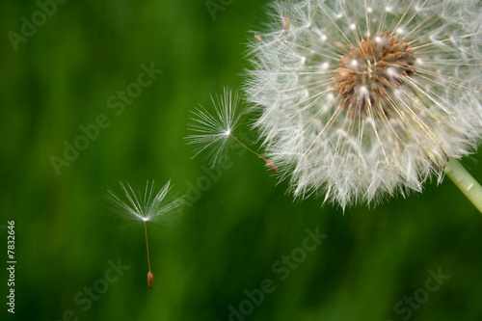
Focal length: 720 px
In the actual world, the dandelion seed head at column 215, row 126 is how far from the brown seed center at column 373, row 72?
Answer: I'd say 2.7 centimeters.
Give the true size of the dandelion seed head at column 215, row 126 along its longest axis.
Answer: I'd say 1.2 centimeters.
How far does the brown seed center extend at its longest?
Answer: Maybe 1.2 centimeters.
gripper aperture needed for the floating dandelion seed at column 146, row 208?
Answer: That'd be about 1.1 centimeters.
What's the z-distance of the brown seed center from the camera?
Answer: The depth is 9.2 centimeters.
